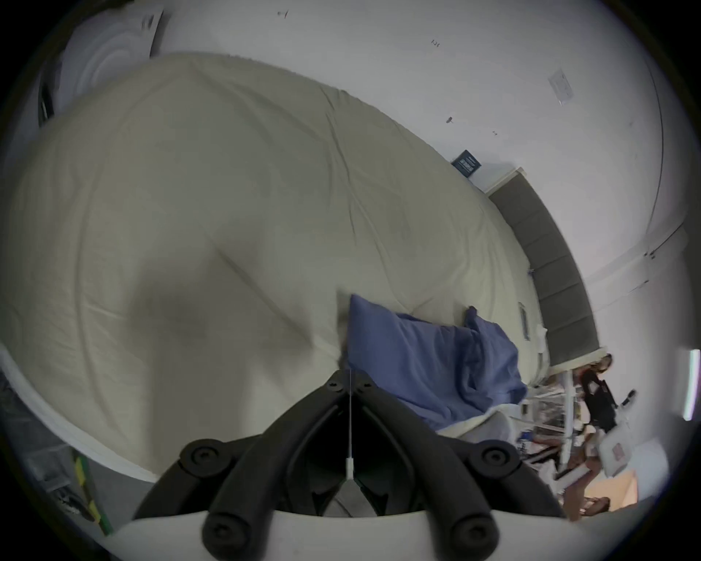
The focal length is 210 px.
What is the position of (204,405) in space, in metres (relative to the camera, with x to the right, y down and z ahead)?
(-0.112, 0.095, 0.115)

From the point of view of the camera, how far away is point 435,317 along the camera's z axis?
11.55 inches

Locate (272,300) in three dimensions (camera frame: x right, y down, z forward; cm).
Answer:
(-7.1, 1.7, 18.0)

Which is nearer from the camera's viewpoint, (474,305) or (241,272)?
(241,272)

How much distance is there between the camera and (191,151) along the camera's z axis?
7.19 inches

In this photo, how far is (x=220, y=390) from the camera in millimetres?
127

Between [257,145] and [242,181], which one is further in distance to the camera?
[257,145]

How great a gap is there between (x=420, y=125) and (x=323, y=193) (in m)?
1.022

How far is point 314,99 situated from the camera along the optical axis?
1.414 feet

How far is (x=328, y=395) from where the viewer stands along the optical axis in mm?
80

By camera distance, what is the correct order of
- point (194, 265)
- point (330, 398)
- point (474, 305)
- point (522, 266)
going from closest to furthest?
point (330, 398), point (194, 265), point (474, 305), point (522, 266)

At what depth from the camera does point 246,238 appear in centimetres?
18.8

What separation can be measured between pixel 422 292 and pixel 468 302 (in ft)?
0.486

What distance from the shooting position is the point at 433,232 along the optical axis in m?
0.397

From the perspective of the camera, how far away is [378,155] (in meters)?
0.425

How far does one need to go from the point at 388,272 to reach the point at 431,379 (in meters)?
0.149

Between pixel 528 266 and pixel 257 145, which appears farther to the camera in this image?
pixel 528 266

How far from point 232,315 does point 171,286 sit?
2.44 inches

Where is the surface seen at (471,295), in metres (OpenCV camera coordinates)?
(0.256, 0.030, 0.393)

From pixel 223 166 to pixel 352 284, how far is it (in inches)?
8.69

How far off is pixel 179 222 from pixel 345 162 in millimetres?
287

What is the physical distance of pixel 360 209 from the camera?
11.71 inches

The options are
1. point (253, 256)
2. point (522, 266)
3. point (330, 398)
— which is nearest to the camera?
point (330, 398)
